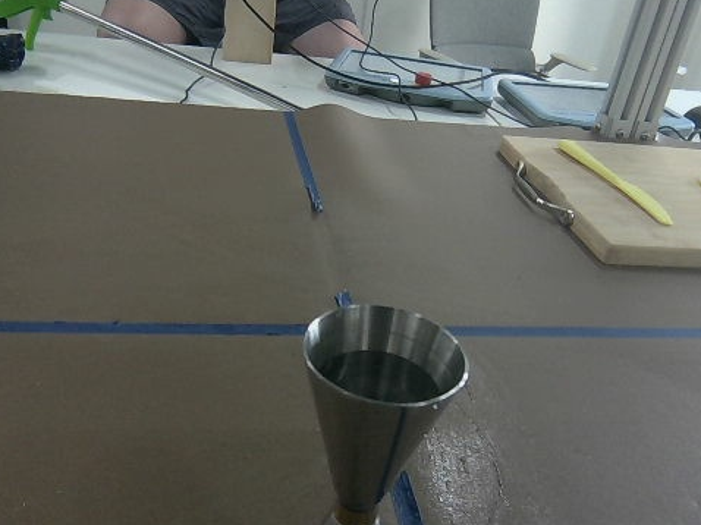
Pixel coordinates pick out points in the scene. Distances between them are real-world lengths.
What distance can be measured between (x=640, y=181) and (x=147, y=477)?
0.534 meters

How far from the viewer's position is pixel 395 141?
2.322 ft

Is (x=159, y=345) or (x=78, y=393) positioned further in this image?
(x=159, y=345)

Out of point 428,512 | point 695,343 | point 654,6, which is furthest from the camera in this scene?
point 654,6

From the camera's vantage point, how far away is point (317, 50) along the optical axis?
1.560 m

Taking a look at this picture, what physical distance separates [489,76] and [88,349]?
3.586 feet

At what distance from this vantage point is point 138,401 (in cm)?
32.9

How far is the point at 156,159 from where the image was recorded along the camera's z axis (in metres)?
0.589

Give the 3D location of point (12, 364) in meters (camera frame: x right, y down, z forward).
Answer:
(-0.170, 0.051, 0.338)

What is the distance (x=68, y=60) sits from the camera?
115.3 cm

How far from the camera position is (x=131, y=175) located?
55.3cm

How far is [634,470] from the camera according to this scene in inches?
13.15

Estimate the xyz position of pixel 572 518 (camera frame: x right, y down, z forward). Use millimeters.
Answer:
(98, 113, 301)

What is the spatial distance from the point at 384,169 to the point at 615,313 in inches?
10.08

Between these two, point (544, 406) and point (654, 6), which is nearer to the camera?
point (544, 406)

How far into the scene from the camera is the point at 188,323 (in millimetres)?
389

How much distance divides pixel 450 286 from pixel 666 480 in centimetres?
18.3

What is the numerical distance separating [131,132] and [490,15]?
1.973m

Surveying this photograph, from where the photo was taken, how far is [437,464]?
31.9cm

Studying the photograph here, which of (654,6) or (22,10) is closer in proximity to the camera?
(654,6)

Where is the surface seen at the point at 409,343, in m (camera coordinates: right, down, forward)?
(0.018, 0.025, 0.209)

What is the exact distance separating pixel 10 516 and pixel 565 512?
23.3 cm

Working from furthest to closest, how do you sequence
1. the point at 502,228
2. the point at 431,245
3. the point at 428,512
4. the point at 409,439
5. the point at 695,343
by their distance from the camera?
the point at 502,228
the point at 431,245
the point at 695,343
the point at 428,512
the point at 409,439
